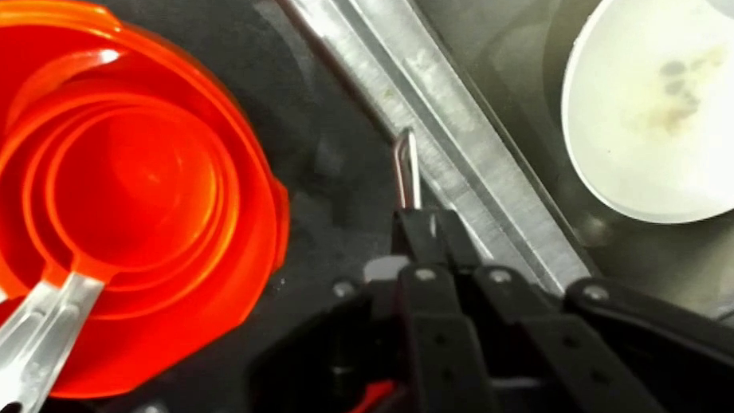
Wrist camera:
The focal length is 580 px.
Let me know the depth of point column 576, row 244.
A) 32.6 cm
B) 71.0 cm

A)

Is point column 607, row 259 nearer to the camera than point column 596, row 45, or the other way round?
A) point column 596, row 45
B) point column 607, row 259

A)

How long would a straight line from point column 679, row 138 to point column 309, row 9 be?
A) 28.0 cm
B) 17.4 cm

A)

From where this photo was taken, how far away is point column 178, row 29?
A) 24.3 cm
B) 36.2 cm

A)

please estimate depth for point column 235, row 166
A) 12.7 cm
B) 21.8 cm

B)

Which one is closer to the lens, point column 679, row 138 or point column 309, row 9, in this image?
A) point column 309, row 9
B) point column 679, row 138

A)

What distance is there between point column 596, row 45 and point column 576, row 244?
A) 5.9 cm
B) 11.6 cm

B)

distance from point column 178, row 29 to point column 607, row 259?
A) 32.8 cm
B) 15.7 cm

A)

